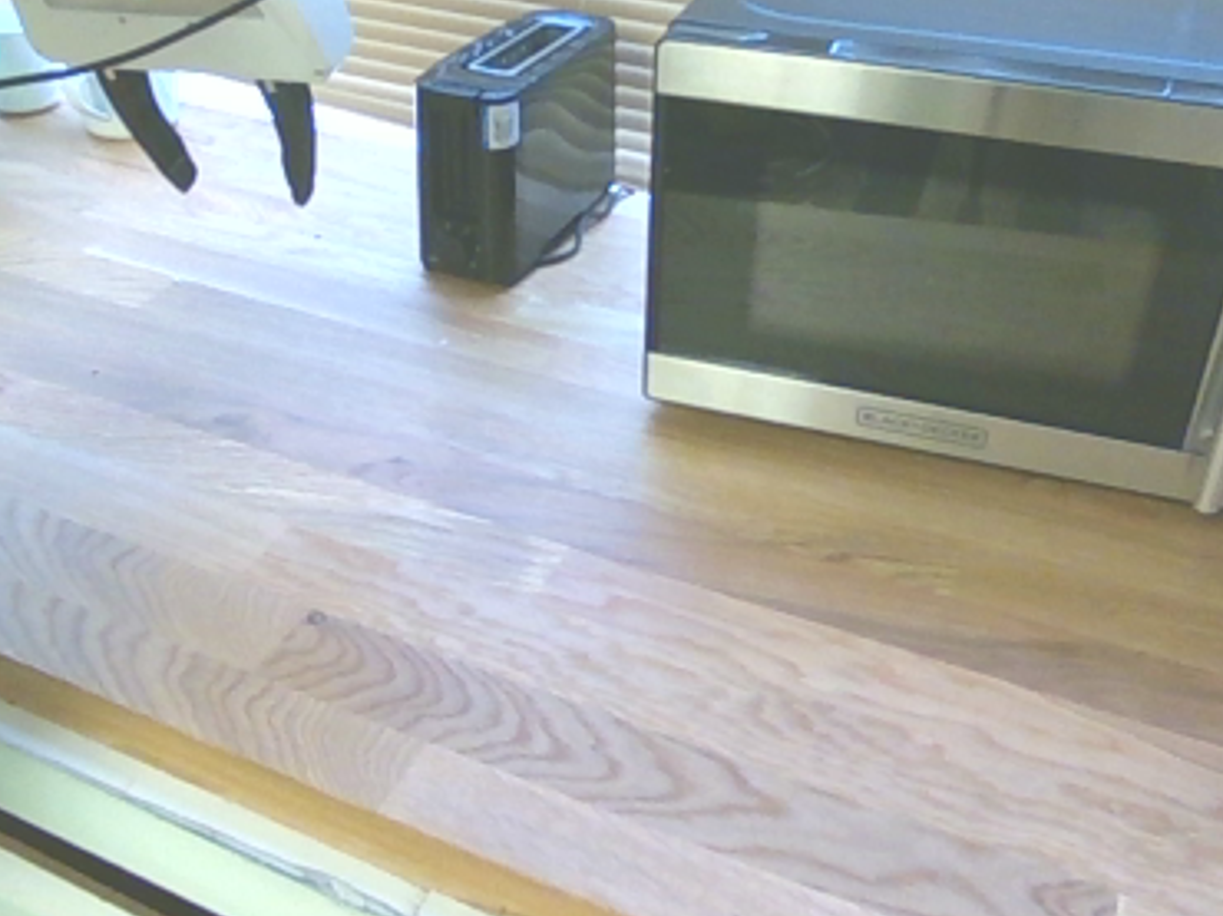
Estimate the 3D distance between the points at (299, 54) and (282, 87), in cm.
3.7
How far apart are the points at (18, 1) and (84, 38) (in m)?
0.041
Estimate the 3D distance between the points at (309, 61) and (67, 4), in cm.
14.7
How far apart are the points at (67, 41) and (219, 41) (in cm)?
10.4
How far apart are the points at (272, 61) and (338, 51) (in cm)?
3.8
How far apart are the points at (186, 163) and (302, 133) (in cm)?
10.1
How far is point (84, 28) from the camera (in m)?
0.731
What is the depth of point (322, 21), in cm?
67.9
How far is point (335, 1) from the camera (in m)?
0.689
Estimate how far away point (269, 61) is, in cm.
70.3
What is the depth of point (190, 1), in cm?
69.5
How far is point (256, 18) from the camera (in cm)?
68.5
